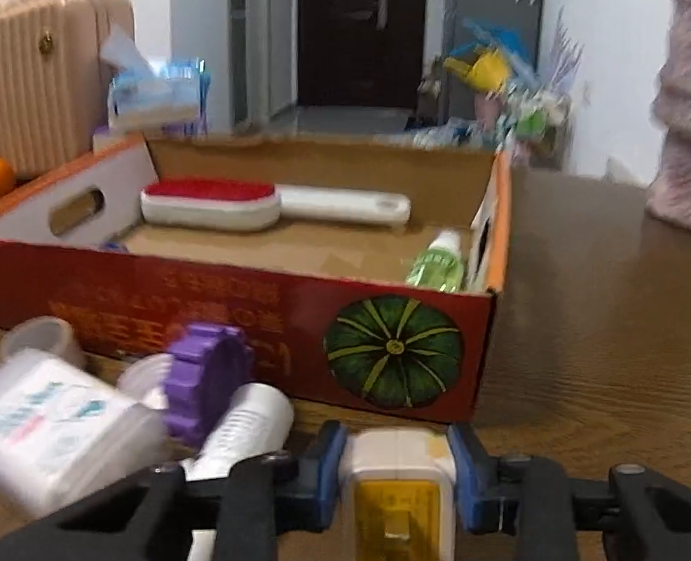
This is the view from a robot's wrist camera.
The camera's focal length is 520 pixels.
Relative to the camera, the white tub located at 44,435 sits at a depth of 6.4in.
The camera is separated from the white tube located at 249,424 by 7.5in.
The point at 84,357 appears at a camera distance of 10.5in.
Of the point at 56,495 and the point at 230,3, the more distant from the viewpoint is the point at 230,3.
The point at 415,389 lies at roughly 8.6in from the camera.
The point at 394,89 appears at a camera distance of 177.4in.
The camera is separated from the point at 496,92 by 82.5in.
